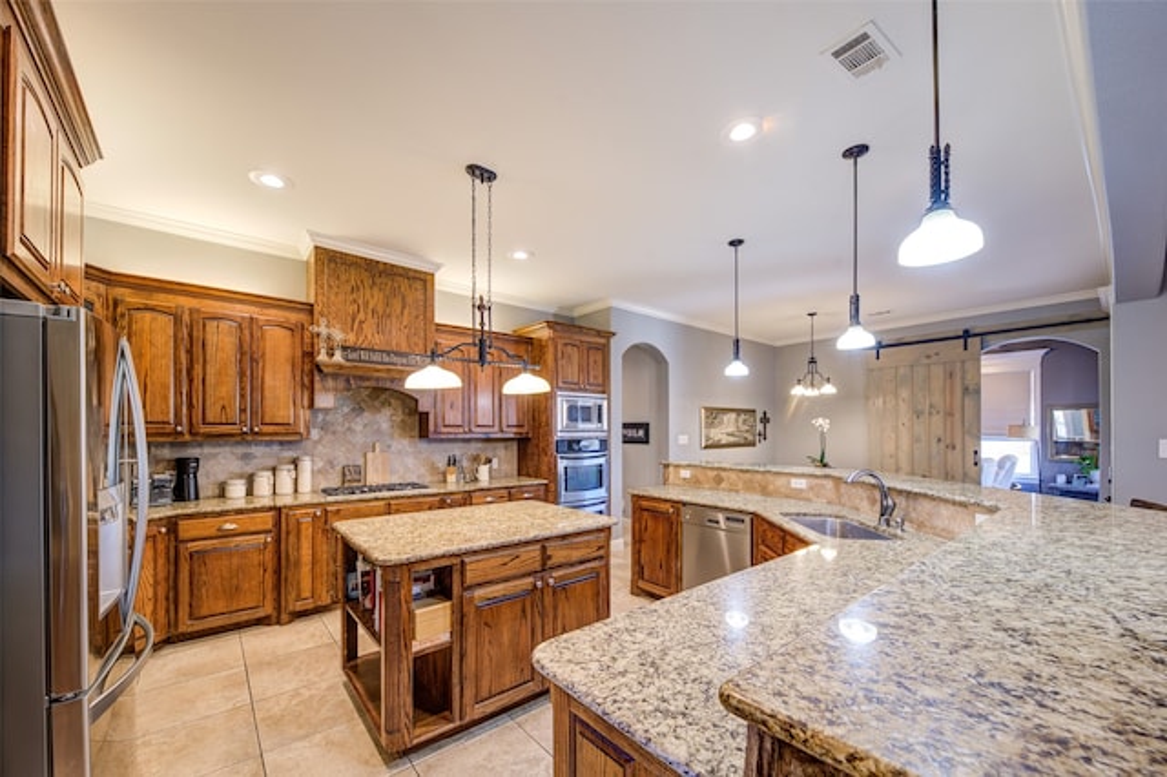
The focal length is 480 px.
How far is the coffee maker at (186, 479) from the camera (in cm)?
337.5
